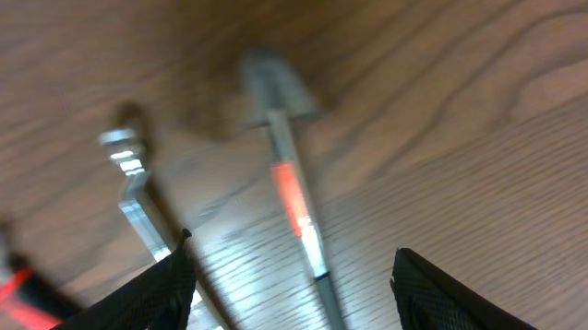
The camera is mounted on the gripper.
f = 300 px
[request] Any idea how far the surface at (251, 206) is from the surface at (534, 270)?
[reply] ~166 mm
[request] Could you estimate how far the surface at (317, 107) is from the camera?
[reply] ~141 mm
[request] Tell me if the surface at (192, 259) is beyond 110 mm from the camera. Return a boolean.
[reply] true
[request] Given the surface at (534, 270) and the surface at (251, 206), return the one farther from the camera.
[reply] the surface at (534, 270)
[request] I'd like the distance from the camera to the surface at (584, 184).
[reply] ~162 mm
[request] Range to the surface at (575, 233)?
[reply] ~169 mm
